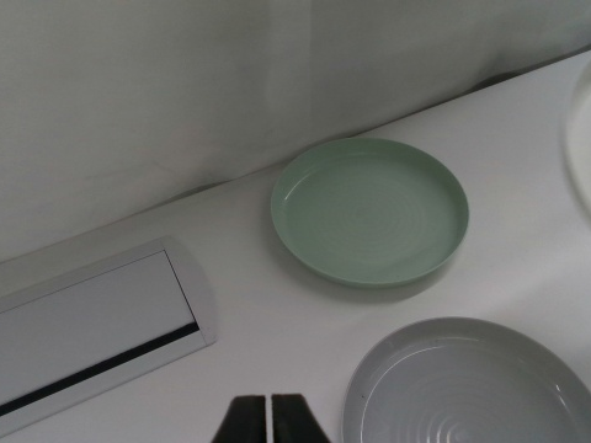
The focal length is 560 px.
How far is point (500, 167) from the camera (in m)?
0.56
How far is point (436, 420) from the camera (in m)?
0.42
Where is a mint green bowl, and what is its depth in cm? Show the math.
Location: (369, 213)
Endpoints: (270, 205), (467, 220)
Apparent size = √((467 - 270)² + (220 - 205)²) = 198 px
Real size ≈ 18.8 cm
Distance = focal length × real size / apparent size = 560 × 18.8 / 198 = 53.2 cm
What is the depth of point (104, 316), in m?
0.50
